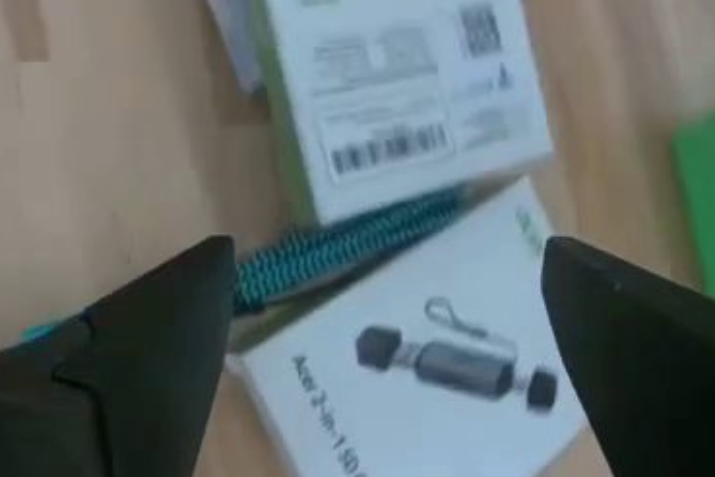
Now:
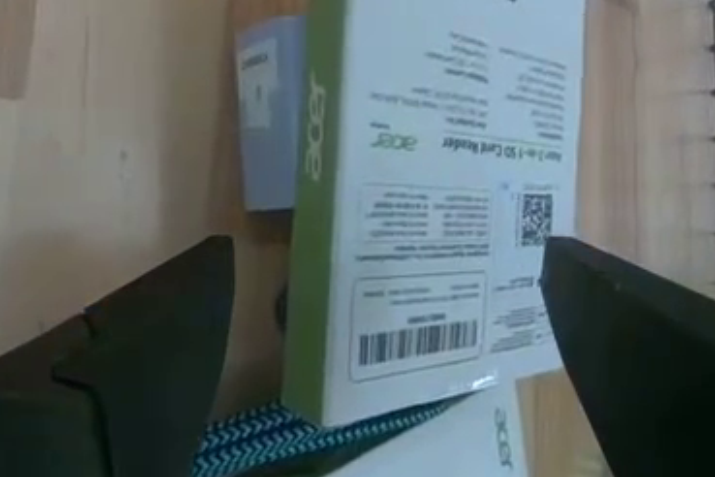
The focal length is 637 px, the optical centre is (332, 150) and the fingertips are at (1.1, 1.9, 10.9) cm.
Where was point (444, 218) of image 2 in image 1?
[385, 49]
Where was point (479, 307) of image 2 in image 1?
[442, 114]
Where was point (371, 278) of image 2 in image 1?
[329, 107]
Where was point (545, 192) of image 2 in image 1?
[484, 9]
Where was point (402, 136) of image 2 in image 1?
out of view
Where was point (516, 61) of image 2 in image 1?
out of view
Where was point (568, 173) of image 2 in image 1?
out of view
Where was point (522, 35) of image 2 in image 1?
out of view
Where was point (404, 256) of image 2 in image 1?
[355, 86]
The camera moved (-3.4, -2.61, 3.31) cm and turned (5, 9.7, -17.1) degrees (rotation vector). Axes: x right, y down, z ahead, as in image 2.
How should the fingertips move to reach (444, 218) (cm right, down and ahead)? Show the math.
Same point in image 1: (385, 49)
Lens distortion: small
With the camera's turn undone = (385, 49) rotated by (-5, -9.7, 17.1) degrees = (297, 109)
Disparity in x = 297 - 444 = -147 px
Pixels from centre = 297 - 332 = -35 px
Depth = (focal length * move right - pixels from centre * move ahead) / disparity = (637 * (-3.4) - (-35) * 3.31) / (-147) = (-2165.8 - (-115.85)) / (-147) = -2049.95 / (-147) = 13.9 cm
Right of the camera = (x - centre x) * depth / focal length = (444 - 332) * 13.9 / 637 = 2.4 cm
Down from the camera = (y - centre y) * depth / focal length = (218 - 150) * 13.9 / 637 = 1.5 cm
Offset = (right, down, depth) - fingertips = (2.4, 1.5, 13.9) - (1.1, 1.9, 10.9) = (1.3, -0.4, 3.0) cm
If I closed now, would that point be between the fingertips? no
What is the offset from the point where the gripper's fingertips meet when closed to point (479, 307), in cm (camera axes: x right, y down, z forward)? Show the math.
Same point in image 1: (442, 114)
Lens distortion: small
With the camera's turn undone = (442, 114) rotated by (-5, -9.7, 17.1) degrees = (332, 187)
Disparity in x = 332 - 479 = -147 px
Pixels from centre = 332 - 332 = 0 px
Depth = (focal length * move right - pixels from centre * move ahead) / disparity = (637 * (-3.4) - 0 * 3.31) / (-147) = (-2165.8 - 0) / (-147) = -2165.8 / (-147) = 14.7 cm
Right of the camera = (x - centre x) * depth / focal length = (479 - 332) * 14.7 / 637 = 3.4 cm
Down from the camera = (y - centre y) * depth / focal length = (307 - 150) * 14.7 / 637 = 3.6 cm
Offset = (right, down, depth) - fingertips = (3.4, 3.6, 14.7) - (1.1, 1.9, 10.9) = (2.3, 1.7, 3.8) cm
If I closed now, would that point be between the fingertips? no
